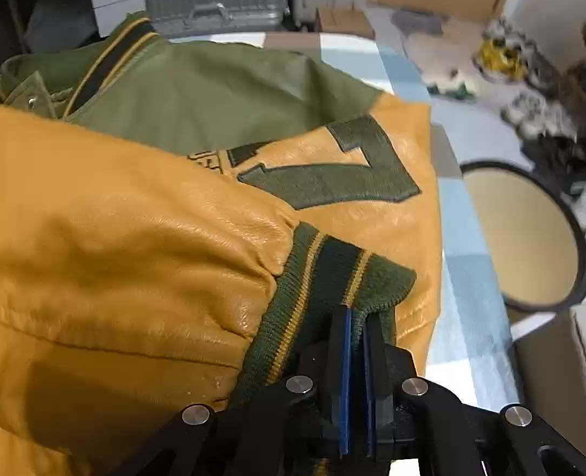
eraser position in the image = eraser not found
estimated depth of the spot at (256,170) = 15.5 cm
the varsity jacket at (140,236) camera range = 11.1 cm
